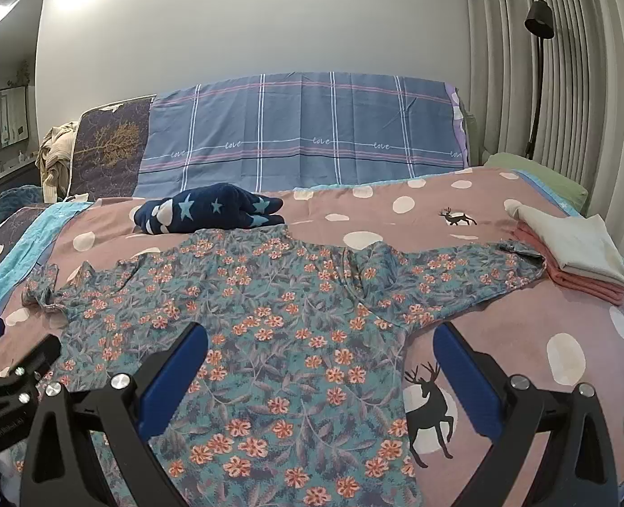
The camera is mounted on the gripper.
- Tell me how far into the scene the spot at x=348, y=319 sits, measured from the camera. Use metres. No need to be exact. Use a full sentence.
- The camera is separated from the spot at x=348, y=319 by 0.31 m.
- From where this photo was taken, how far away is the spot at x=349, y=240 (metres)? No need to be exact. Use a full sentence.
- From the lens, the spot at x=349, y=240 is about 0.47 m away.
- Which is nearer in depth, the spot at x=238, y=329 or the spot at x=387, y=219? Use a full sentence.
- In the depth comparison of the spot at x=238, y=329 and the spot at x=387, y=219, the closer one is the spot at x=238, y=329.
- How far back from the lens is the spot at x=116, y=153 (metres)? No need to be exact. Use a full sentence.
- Measured from the camera, the spot at x=116, y=153 is 0.99 m away.
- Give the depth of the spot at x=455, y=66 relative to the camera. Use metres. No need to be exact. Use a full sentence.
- From the lens, the spot at x=455, y=66 is about 1.14 m away.
